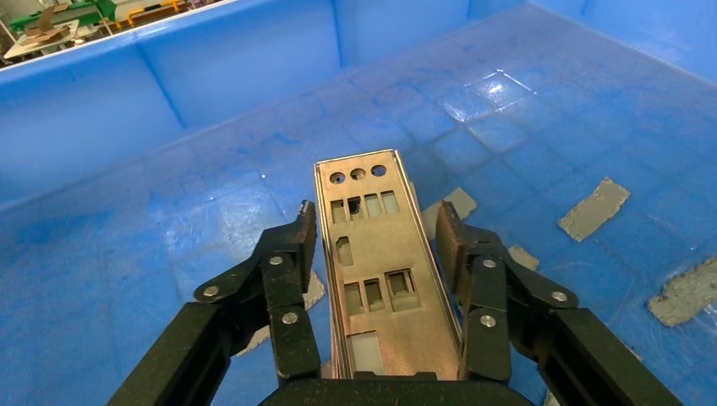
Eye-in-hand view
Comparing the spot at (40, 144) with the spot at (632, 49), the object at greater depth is the spot at (632, 49).
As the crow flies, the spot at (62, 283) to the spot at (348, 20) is 24.1 cm.
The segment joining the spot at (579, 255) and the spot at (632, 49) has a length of 20.2 cm.
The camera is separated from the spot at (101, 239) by 20.8 cm.
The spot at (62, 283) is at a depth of 19.2 cm.
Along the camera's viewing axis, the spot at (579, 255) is 17.6 cm out.
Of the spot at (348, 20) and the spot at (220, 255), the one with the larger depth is the spot at (348, 20).
